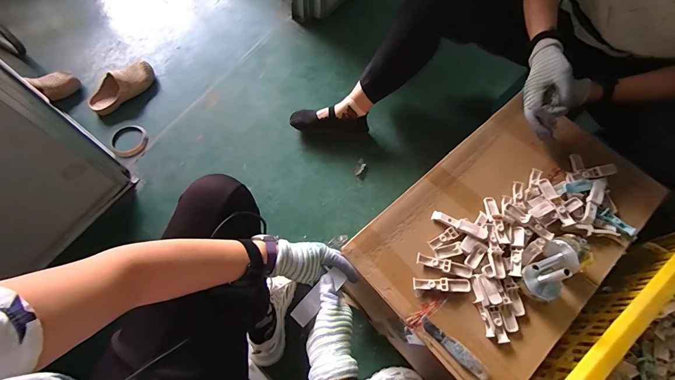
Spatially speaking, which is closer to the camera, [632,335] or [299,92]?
[632,335]

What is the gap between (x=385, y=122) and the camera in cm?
110.8

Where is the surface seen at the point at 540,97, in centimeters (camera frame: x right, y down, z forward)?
(39.8, -18.1, 63.6)

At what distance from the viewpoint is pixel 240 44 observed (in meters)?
1.24

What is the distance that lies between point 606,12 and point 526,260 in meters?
0.60

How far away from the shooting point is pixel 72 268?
33.2cm

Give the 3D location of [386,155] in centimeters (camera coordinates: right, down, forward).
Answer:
(16.0, -11.4, 106.4)

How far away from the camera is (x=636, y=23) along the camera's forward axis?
27.91 inches

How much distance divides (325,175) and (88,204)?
69.5 cm

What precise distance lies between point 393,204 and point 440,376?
44.8 centimetres

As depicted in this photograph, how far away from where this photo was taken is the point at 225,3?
1328 mm

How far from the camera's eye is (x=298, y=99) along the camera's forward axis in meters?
1.15

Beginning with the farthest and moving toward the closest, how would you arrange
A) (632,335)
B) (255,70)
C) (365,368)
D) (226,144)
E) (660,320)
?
(255,70) > (226,144) > (365,368) > (660,320) > (632,335)

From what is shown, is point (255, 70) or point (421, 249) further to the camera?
point (255, 70)

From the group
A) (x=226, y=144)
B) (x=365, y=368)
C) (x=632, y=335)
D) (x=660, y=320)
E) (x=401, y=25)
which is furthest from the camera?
(x=226, y=144)

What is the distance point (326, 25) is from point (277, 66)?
270mm

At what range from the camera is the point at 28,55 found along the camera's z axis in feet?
4.02

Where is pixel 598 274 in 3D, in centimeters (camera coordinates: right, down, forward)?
(47.5, 15.4, 59.0)

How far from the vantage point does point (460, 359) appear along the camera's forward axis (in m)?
0.52

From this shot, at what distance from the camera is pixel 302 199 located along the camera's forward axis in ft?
3.23

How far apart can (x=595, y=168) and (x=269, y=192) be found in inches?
31.73

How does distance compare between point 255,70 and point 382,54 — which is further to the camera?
point 255,70

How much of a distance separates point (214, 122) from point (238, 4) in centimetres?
57.4
